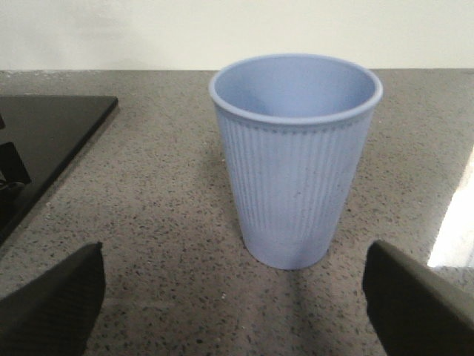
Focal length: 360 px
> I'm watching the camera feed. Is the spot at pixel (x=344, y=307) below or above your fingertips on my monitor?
below
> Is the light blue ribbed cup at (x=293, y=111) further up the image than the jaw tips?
yes
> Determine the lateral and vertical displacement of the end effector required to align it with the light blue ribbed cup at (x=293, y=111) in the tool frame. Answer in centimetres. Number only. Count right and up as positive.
(3.1, 2.7)
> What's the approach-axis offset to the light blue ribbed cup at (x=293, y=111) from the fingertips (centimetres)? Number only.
11.8
